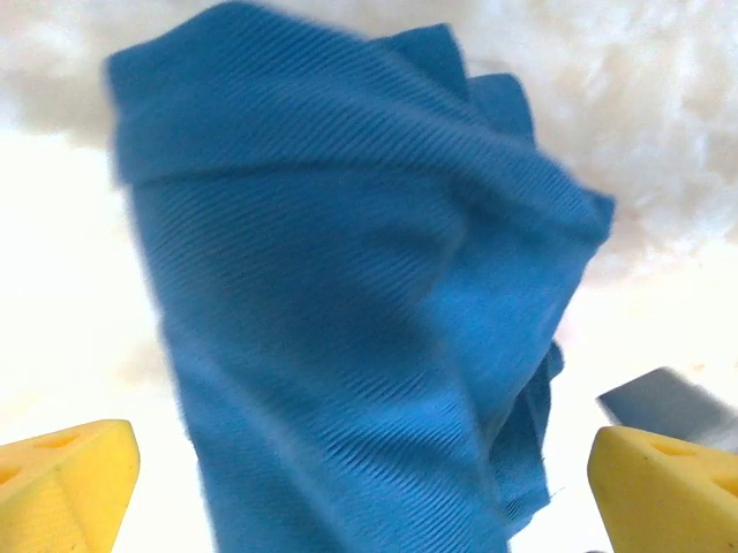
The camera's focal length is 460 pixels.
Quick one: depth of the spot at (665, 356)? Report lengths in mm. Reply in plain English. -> Approximately 274 millimeters.
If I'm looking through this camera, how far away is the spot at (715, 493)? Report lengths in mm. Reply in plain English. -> It's roughly 66 millimeters from the lens.
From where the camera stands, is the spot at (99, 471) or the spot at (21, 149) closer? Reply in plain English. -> The closer one is the spot at (99, 471).
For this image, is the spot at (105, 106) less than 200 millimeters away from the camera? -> Yes.
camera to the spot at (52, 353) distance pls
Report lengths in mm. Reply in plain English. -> Maybe 161 millimeters.
